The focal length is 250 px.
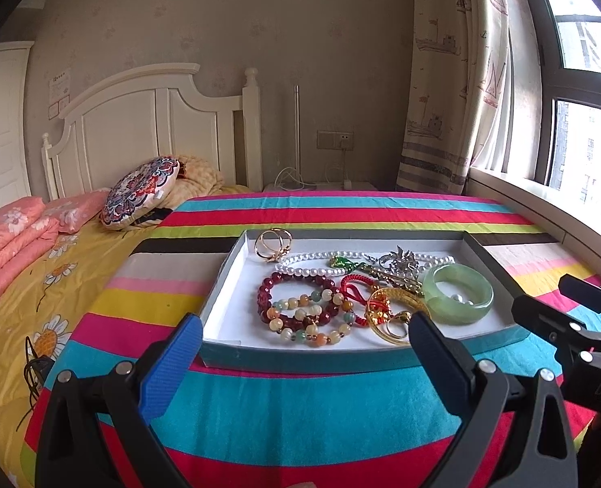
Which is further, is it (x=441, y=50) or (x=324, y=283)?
(x=441, y=50)

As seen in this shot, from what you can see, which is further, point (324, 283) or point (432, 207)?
point (432, 207)

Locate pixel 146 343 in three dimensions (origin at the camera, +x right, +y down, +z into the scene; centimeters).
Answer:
(-13.1, 8.4, 17.1)

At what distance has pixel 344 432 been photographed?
11.6 cm

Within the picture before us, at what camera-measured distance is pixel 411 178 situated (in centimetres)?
85.2

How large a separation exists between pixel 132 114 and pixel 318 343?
1311 mm

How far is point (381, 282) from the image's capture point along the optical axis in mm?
238

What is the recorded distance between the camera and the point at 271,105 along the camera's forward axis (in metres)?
0.972

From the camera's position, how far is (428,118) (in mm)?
742

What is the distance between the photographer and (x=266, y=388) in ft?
0.476

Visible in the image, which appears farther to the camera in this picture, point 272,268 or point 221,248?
point 221,248

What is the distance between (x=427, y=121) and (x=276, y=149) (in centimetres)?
64.8

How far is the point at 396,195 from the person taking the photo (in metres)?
0.505

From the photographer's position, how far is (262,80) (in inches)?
36.10

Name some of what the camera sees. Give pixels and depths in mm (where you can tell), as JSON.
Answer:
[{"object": "tan pillow", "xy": [196, 176], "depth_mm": 936}, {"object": "round patterned cushion", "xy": [139, 192], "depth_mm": 688}, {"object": "yellow bedsheet", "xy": [35, 293]}, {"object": "white headboard", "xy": [144, 120], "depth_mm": 921}, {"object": "curtain", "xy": [456, 80], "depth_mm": 598}, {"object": "striped cloth", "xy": [347, 407], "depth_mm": 131}]

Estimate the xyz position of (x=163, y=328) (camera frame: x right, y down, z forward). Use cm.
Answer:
(-12.1, 7.4, 18.8)

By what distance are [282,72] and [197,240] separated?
934 millimetres

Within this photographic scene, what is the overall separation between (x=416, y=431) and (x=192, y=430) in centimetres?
13.8
